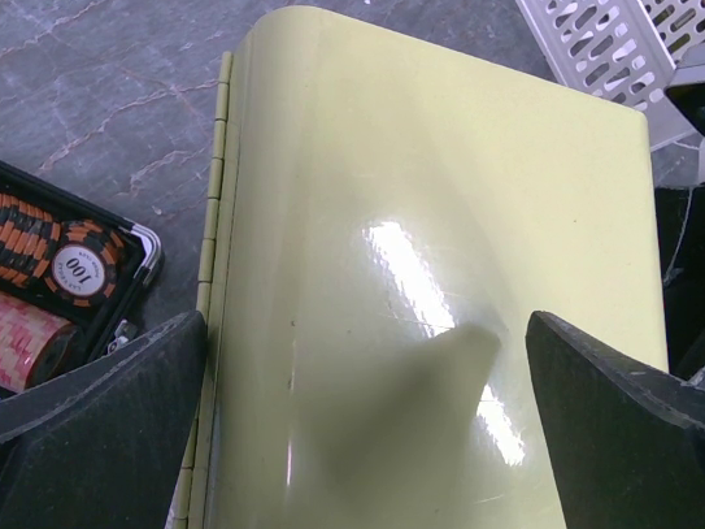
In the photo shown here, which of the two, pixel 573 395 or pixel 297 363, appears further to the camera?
pixel 297 363

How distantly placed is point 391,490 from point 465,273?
6.2cm

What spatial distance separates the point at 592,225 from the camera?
0.183 m

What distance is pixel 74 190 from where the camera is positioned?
1.069 ft

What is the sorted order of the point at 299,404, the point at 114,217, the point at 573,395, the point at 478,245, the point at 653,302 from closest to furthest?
1. the point at 573,395
2. the point at 299,404
3. the point at 478,245
4. the point at 653,302
5. the point at 114,217

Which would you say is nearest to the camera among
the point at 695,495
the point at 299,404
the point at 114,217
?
the point at 695,495

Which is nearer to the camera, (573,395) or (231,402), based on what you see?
(573,395)

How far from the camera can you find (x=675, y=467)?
7.6cm

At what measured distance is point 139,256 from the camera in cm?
29.2

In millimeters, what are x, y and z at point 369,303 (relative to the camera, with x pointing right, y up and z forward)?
(5, -10, 149)

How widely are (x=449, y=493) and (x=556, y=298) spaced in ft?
0.220

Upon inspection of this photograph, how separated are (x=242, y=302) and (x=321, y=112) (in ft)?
0.181

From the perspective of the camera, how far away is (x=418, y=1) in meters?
0.404

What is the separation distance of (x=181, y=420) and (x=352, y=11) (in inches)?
13.31

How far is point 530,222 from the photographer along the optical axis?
6.82 inches

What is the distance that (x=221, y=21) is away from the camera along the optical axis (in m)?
0.367

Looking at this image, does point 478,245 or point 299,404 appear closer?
point 299,404

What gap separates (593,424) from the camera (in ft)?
0.344

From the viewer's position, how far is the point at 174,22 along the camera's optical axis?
36.0cm

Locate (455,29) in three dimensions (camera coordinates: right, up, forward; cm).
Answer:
(7.5, 17.2, 40.6)

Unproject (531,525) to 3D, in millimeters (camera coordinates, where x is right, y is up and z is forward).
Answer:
(51, -74, 157)

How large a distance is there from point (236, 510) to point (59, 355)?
0.184 m
